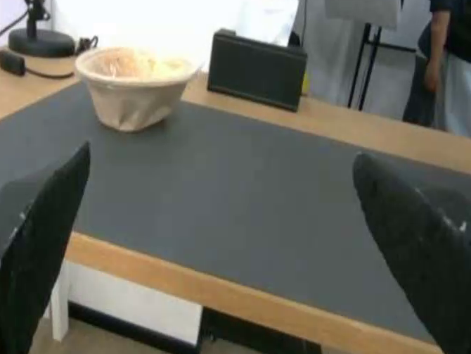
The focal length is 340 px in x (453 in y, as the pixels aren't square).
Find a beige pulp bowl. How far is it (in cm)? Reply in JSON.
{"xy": [137, 87], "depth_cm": 43.9}
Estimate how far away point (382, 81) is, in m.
2.737
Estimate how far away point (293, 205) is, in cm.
40.7
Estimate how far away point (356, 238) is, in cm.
36.9
